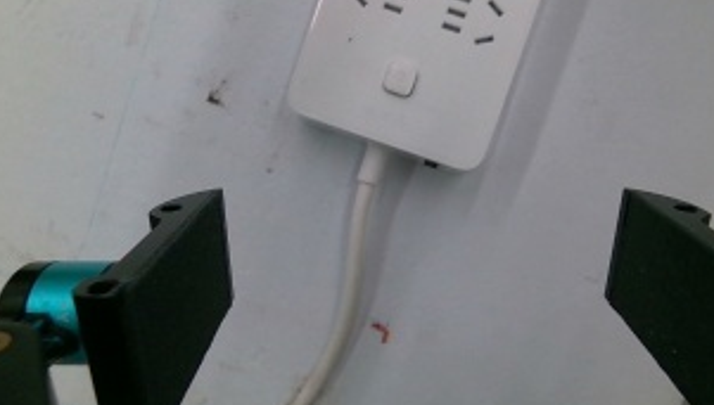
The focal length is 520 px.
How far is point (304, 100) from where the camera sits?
8.44 inches

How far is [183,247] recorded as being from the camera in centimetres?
8.9

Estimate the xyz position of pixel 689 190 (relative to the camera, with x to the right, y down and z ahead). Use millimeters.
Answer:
(153, -5, 230)

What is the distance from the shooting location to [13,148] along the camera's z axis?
0.844ft

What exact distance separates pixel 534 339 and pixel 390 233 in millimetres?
85

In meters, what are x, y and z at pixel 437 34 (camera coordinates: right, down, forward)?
(0.033, -0.068, 0.210)

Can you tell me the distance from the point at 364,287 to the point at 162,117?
4.97 inches

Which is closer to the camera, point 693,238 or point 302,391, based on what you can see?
point 693,238

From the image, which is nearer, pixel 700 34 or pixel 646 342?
pixel 646 342

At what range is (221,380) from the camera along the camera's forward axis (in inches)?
9.93

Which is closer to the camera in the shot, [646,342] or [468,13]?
[646,342]

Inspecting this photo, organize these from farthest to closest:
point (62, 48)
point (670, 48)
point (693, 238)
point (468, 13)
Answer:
point (62, 48)
point (670, 48)
point (468, 13)
point (693, 238)

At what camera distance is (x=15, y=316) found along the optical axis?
0.08m

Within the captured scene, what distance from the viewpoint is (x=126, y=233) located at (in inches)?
10.00

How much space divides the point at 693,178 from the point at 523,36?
0.349ft

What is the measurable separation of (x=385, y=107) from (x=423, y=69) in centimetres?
2.2

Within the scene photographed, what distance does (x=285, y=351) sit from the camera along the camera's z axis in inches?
9.80

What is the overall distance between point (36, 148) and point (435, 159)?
0.19 m

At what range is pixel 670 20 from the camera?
228mm

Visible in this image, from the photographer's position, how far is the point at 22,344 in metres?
0.07

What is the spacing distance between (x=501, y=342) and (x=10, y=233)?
24.6cm

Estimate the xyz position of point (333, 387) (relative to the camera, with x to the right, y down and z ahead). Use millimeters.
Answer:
(-11, 90, 247)

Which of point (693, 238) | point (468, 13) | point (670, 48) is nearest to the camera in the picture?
point (693, 238)
